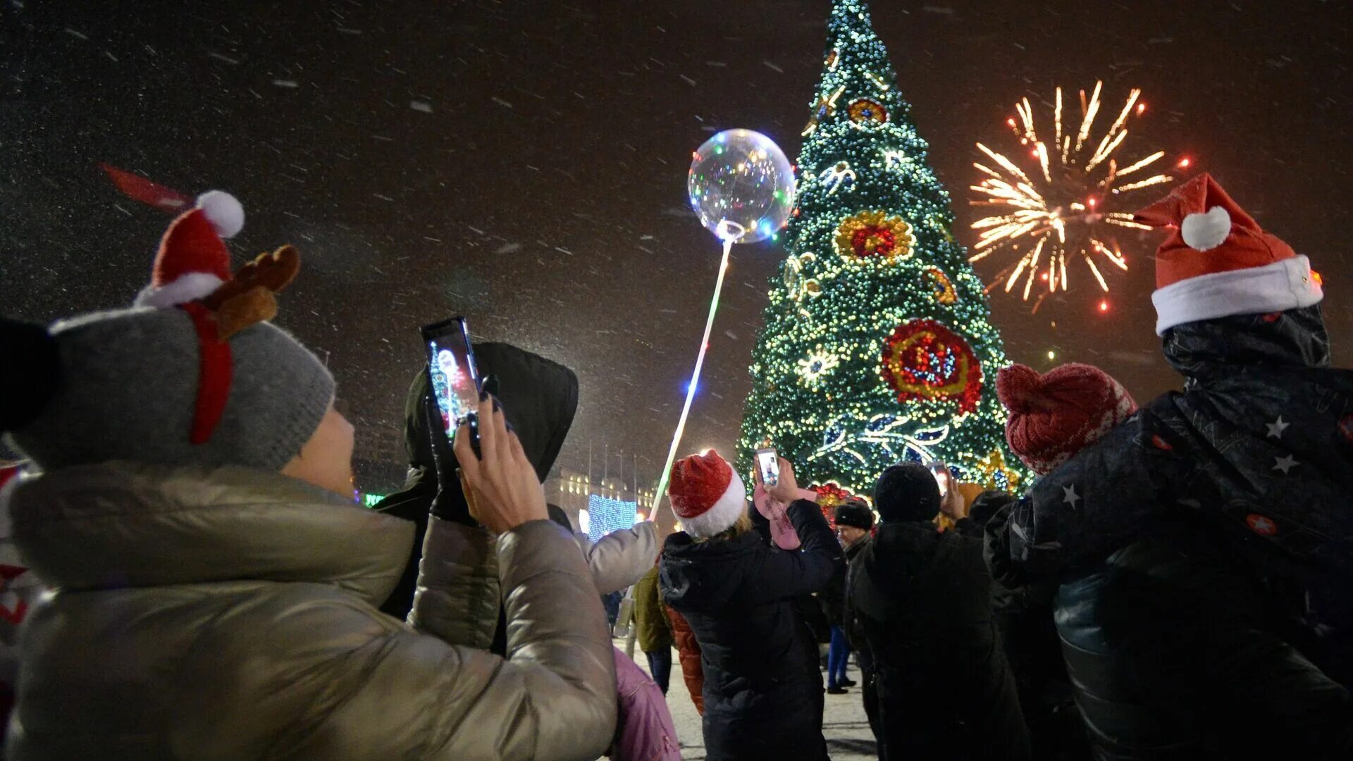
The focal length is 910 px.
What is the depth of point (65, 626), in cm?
87.3
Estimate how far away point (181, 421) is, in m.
0.91
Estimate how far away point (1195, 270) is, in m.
1.36
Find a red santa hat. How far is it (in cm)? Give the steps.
Position in the image: (1220, 260)
Edges: (1135, 217), (1318, 302)
Apparent size = sqrt((1318 - 1135)^2 + (302 - 217)^2) = 202 px
Real size ≈ 30.1 cm
Depth = focal length * real size / apparent size = 910 * 30.1 / 202 = 135.6 cm
